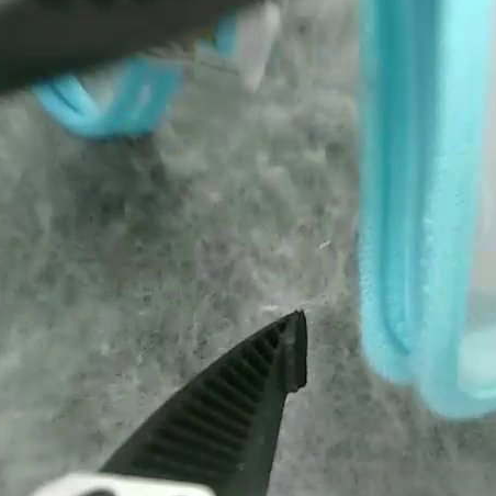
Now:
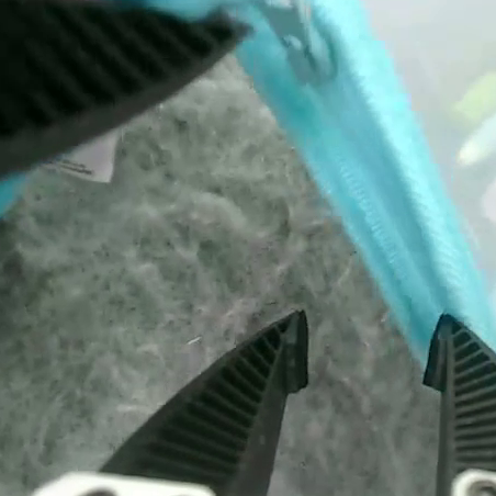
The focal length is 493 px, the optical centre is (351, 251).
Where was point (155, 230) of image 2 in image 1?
[283, 136]
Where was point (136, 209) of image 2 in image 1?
[264, 111]
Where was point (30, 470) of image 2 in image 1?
[185, 364]
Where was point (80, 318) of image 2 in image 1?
[220, 223]
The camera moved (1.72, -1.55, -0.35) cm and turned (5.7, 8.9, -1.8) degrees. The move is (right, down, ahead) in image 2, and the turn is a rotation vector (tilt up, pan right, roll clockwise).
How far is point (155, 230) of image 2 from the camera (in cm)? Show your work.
In image 1: (283, 136)
Lens distortion: small
Corrected for the turn = (283, 136) rotated by (-5.7, -8.9, 1.8) degrees = (208, 181)
Disparity in x = 208 - 155 = 53 px
Pixels from centre = 208 - 351 = -143 px
Depth = (focal length * move right - pixels from centre * move ahead) / disparity = (493 * 1.72 - (-143) * (-0.35)) / 53 = (847.96 - 50.05) / 53 = 797.91 / 53 = 15.1 cm
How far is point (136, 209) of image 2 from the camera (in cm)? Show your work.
In image 1: (264, 111)
Lens distortion: small
Corrected for the turn = (264, 111) rotated by (-5.7, -8.9, 1.8) degrees = (189, 154)
Disparity in y = 154 - 209 = -55 px
Pixels from centre = 154 - 251 = -97 px
Depth = (focal length * move down - pixels from centre * move ahead) / disparity = (493 * (-1.55) - (-97) * (-0.35)) / (-55) = (-764.15 - 33.95) / (-55) = -798.1 / (-55) = 14.5 cm
